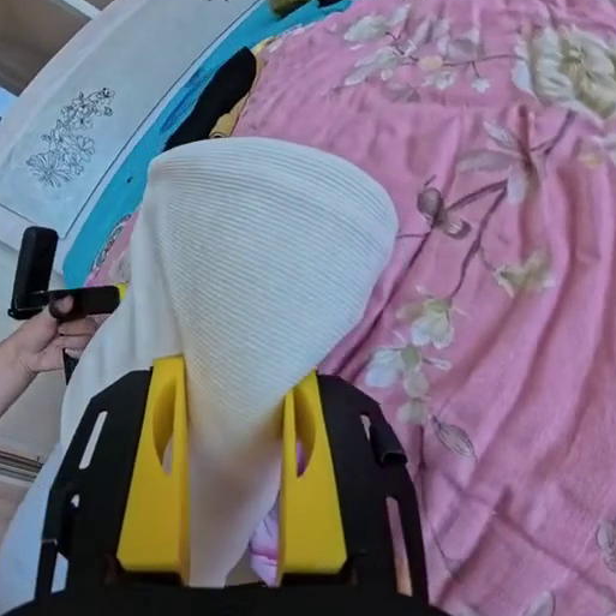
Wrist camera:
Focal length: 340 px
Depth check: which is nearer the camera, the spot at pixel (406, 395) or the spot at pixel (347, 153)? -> The spot at pixel (406, 395)
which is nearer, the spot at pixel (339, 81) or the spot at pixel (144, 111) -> The spot at pixel (339, 81)
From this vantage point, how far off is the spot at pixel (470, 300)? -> 6.3 inches
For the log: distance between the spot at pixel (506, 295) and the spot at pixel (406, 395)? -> 2.7 inches
